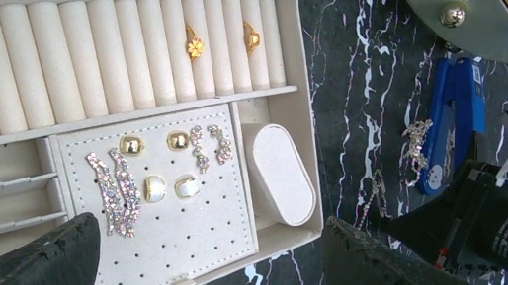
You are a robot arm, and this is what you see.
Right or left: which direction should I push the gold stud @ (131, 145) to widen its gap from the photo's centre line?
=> left
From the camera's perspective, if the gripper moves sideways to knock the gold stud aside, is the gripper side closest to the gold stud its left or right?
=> left
